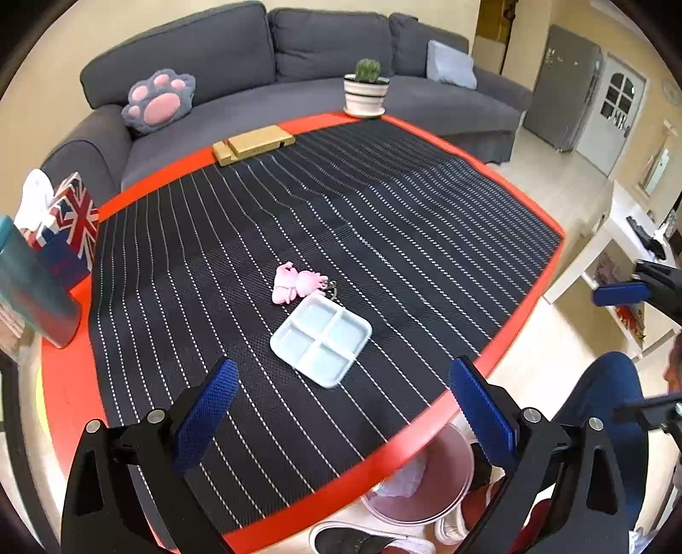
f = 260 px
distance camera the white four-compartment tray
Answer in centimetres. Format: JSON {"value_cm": 17.9}
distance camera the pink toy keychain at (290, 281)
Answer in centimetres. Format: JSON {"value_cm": 20.9}
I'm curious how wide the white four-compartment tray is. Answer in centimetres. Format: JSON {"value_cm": 5.7}
